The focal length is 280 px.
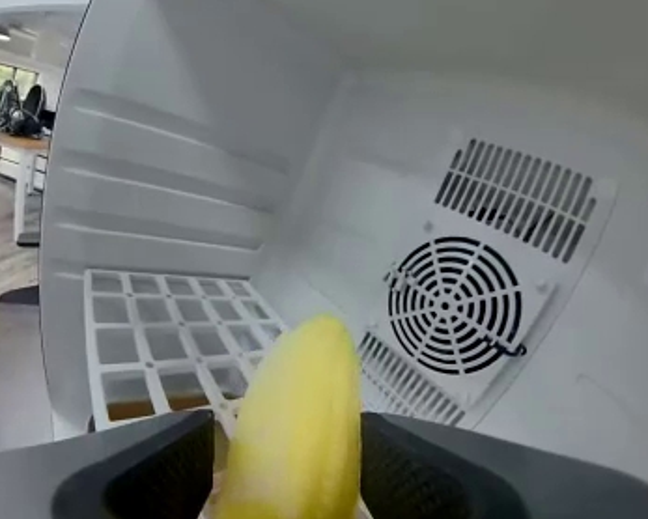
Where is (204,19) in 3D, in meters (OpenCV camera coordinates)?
(-0.078, -0.170, 0.152)

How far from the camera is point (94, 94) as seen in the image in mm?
134

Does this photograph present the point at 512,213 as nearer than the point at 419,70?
Yes

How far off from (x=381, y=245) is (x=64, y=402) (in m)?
0.348

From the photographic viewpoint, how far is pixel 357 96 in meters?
0.234

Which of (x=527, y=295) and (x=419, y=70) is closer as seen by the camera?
(x=527, y=295)

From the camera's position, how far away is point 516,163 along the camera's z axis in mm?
155

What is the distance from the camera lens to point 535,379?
0.451ft

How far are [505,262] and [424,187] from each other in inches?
2.94

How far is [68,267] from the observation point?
167mm

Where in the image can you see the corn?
[292,480]

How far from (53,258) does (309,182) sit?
0.761ft

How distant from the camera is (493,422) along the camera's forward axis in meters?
0.148

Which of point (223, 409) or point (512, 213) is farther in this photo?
point (512, 213)

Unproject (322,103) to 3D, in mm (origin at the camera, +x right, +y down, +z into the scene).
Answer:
(1, -143, 241)

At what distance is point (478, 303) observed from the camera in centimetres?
16.3

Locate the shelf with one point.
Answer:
(159, 320)

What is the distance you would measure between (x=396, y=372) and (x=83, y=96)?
28.9 cm

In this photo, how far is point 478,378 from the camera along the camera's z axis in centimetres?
15.8
